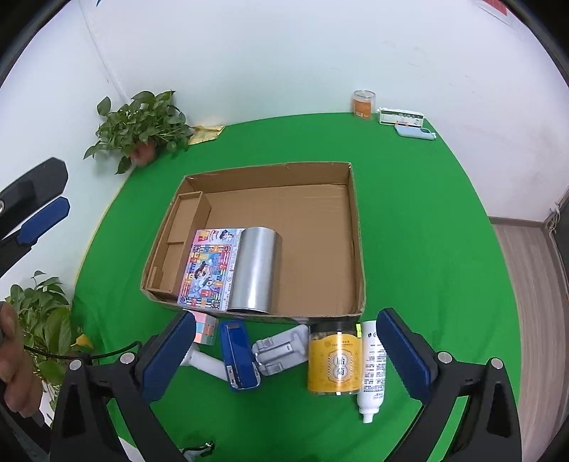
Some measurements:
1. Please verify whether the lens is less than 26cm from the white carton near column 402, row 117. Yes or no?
No
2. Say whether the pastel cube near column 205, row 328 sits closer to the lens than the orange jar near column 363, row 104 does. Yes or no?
Yes
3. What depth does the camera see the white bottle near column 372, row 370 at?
About 26.3cm
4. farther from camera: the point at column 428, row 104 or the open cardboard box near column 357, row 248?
The point at column 428, row 104
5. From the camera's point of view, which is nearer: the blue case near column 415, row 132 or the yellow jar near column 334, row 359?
The yellow jar
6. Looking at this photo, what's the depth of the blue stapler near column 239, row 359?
About 29.7cm
